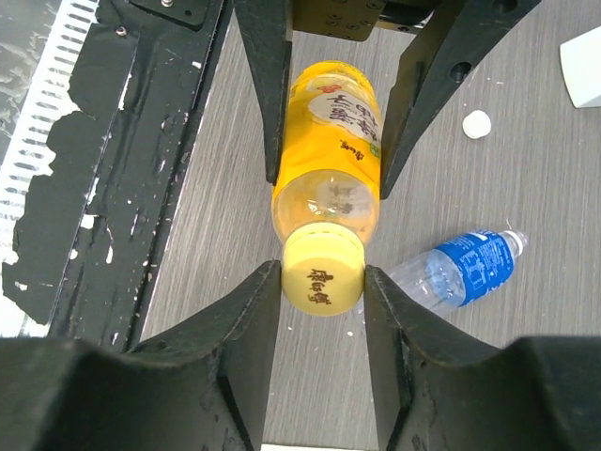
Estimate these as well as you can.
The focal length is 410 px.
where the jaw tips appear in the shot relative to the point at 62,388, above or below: Above.
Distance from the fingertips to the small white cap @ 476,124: 40.5 centimetres.
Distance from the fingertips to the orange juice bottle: 3.2 centimetres.
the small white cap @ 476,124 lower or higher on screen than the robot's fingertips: Higher.
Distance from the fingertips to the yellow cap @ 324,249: 1.5 centimetres.
